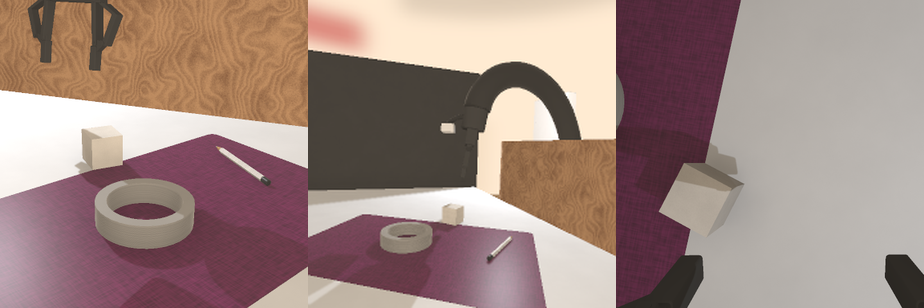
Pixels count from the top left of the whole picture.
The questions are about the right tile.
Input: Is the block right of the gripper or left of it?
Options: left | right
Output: left
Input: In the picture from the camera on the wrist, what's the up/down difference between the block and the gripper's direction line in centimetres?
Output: up 0.9 cm
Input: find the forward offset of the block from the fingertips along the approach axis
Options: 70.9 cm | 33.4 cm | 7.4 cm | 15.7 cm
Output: 7.4 cm
